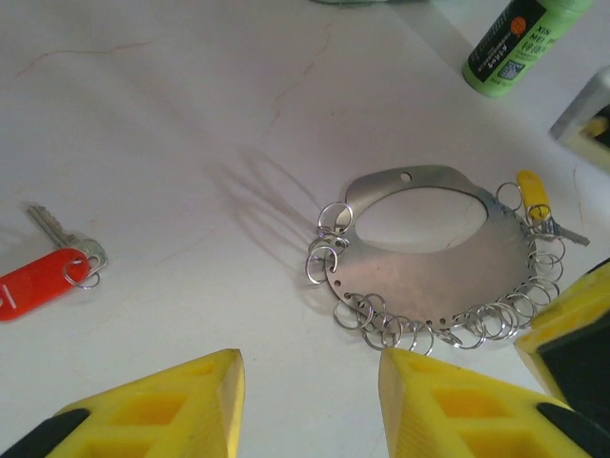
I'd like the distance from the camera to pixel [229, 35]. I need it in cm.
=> Approximately 29.8 centimetres
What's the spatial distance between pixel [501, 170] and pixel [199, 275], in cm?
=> Approximately 25.8 centimetres
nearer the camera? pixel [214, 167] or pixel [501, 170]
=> Pixel [214, 167]
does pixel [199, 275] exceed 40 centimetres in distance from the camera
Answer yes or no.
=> No
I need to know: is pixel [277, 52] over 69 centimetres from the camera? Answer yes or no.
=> No
